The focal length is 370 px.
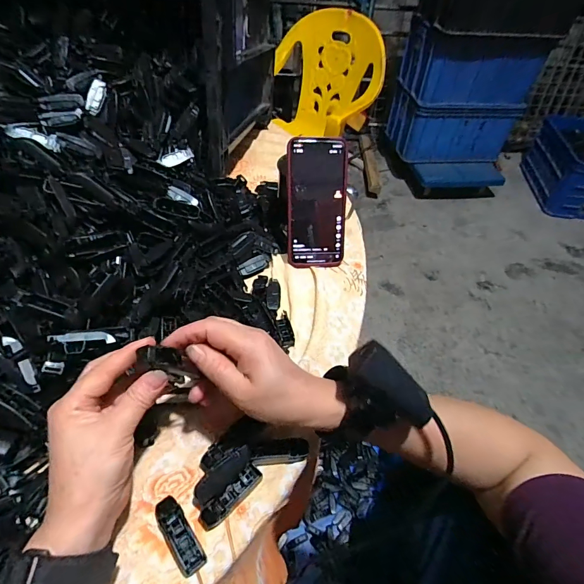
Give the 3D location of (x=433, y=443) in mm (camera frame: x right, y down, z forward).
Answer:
(119, 128, 308)

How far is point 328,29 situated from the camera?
1614mm

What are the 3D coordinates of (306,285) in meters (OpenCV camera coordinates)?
(0.019, -0.008, 0.480)

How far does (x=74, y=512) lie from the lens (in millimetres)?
227

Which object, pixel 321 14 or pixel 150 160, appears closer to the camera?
pixel 150 160

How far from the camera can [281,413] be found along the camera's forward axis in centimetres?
27.5

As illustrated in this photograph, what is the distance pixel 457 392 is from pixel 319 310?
1.105m

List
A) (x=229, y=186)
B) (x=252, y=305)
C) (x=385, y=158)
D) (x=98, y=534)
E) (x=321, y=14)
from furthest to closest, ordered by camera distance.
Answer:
(x=385, y=158)
(x=321, y=14)
(x=229, y=186)
(x=252, y=305)
(x=98, y=534)

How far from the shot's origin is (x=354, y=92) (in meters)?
1.605

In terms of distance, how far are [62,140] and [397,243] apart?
1.664 m

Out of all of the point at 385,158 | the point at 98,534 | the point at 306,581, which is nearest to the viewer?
the point at 98,534

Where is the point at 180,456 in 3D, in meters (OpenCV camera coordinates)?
(-0.100, 0.148, 0.332)

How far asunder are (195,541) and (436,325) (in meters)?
1.384

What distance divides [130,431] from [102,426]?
18 millimetres

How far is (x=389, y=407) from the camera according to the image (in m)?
0.275

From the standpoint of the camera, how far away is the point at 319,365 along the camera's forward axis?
0.393 metres

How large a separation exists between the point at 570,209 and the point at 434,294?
1.371 meters

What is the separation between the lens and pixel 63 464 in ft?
0.773

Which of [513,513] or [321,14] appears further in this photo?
[321,14]

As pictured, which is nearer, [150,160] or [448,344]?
[150,160]

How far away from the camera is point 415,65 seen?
6.264 feet

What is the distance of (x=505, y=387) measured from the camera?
1361 mm

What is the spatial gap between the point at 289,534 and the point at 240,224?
0.861 m
